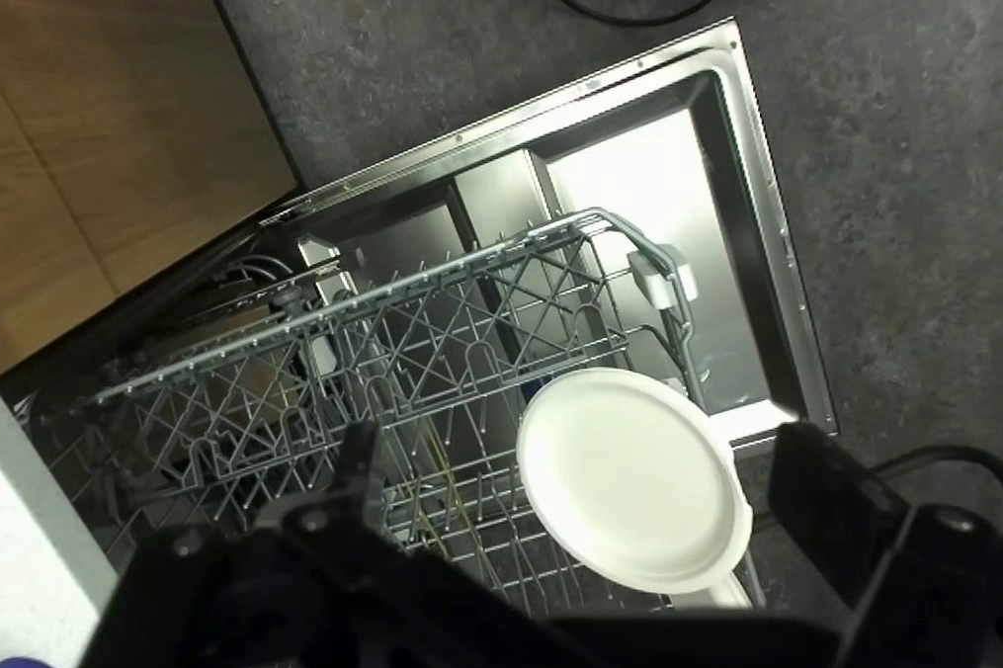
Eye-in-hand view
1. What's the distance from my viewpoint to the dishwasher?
50.0 cm
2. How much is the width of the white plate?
17.8 cm
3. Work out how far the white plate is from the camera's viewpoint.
53.7 cm
